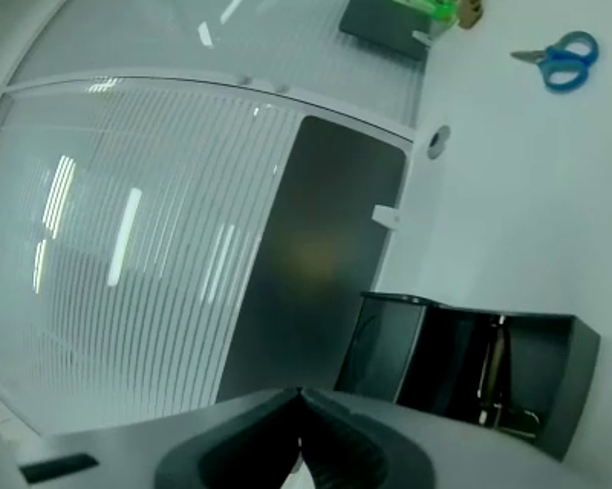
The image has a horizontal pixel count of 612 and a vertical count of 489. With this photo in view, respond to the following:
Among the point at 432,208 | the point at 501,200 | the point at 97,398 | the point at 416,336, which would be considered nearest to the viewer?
the point at 416,336

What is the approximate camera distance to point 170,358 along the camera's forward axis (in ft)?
1.460

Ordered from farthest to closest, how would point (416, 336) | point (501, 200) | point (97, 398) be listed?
point (97, 398) > point (501, 200) > point (416, 336)

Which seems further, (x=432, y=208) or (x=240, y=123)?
(x=240, y=123)

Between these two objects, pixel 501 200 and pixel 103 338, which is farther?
pixel 103 338

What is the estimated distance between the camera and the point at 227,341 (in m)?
0.462

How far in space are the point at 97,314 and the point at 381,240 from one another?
701 mm

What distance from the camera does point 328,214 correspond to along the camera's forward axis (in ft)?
1.500

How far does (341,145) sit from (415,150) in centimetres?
17.0

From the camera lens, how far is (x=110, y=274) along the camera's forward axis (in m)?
0.453

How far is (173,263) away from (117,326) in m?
0.226

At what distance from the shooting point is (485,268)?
8.21 inches

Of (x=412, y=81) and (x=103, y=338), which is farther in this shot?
(x=412, y=81)

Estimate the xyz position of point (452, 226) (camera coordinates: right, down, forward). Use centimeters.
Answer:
(19.9, -2.8, 28.9)

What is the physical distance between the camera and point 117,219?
1.527 ft

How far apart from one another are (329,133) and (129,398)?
801 mm

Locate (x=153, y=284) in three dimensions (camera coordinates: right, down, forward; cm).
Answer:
(-34.5, 8.4, 46.0)

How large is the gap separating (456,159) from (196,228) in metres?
0.504

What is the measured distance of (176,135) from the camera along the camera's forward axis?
0.489 meters

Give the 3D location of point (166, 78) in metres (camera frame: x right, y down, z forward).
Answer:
(-0.357, -0.448, 0.494)

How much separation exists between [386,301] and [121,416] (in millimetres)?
726

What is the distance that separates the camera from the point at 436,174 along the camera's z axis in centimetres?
36.9

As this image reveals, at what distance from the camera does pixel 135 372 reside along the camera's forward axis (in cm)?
43.3
